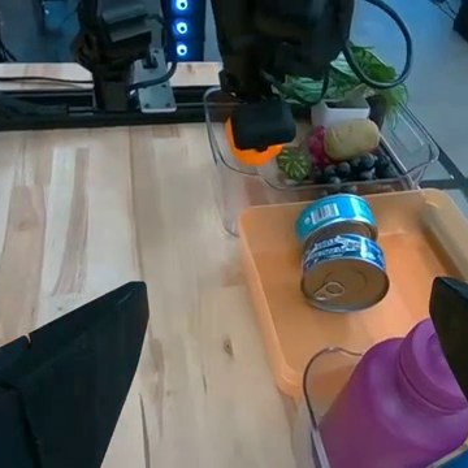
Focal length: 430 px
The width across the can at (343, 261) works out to 8 cm.
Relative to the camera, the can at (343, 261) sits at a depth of 39 cm.
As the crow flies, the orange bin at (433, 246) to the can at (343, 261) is 19 cm.
